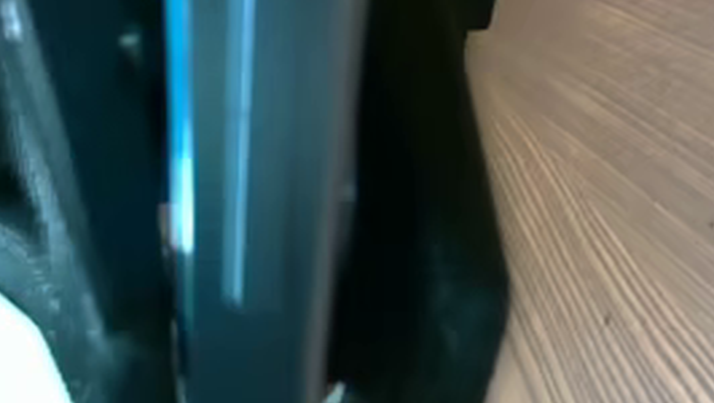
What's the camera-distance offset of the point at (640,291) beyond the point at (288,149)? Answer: Around 363 mm deeper.
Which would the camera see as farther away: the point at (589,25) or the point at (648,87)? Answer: The point at (589,25) is further.
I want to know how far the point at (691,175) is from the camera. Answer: The camera is 388 mm from the point at (691,175).
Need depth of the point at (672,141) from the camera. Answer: Roughly 407 mm.
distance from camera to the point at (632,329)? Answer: Its depth is about 410 mm.
